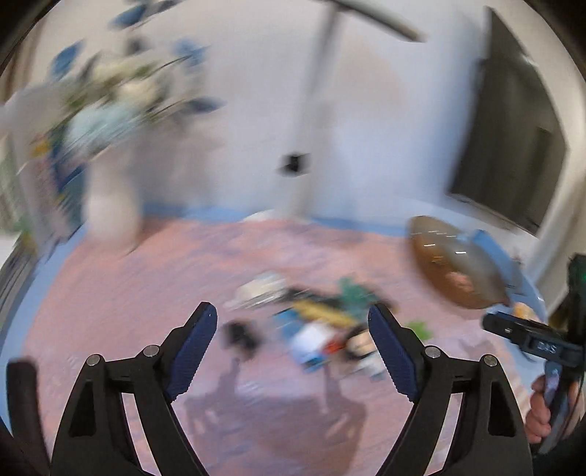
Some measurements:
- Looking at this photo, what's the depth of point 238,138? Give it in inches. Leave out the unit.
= 14.7
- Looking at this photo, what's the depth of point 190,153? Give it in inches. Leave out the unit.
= 14.7
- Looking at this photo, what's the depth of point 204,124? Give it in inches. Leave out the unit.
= 13.5
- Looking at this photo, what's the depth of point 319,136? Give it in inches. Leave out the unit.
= 15.5
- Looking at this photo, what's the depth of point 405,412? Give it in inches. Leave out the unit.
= 6.9
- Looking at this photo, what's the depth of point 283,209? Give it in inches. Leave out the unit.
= 16.4
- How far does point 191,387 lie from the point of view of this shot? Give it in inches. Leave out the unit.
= 6.6
